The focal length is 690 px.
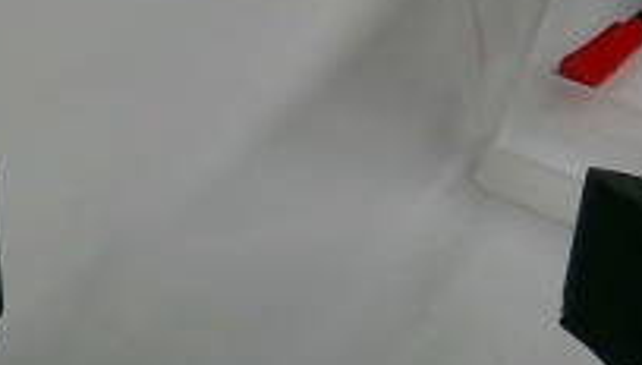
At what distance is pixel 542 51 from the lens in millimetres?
278

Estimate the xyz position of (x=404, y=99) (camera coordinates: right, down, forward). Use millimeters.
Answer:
(29, -30, 251)

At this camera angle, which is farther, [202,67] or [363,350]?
[202,67]

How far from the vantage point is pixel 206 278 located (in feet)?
0.639

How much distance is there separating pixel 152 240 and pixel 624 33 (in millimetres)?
195

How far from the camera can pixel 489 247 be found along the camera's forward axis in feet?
0.708

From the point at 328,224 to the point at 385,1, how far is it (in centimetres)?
11.7

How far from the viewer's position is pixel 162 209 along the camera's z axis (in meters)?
0.207

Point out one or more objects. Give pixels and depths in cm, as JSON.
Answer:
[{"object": "case", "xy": [627, 140], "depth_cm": 25.3}]

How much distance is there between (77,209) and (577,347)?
148mm

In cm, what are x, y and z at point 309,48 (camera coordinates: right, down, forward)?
(-0.5, -5.1, 26.2)

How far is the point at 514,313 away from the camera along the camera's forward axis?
20.2 centimetres

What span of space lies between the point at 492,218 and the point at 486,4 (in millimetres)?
65

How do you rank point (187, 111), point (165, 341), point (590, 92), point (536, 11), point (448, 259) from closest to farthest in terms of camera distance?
point (165, 341)
point (448, 259)
point (187, 111)
point (590, 92)
point (536, 11)

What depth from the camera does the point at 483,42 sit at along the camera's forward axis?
0.209 meters

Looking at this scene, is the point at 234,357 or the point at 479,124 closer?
the point at 234,357

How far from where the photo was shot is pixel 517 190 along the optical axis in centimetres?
23.1

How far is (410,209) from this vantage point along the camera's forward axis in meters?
0.221
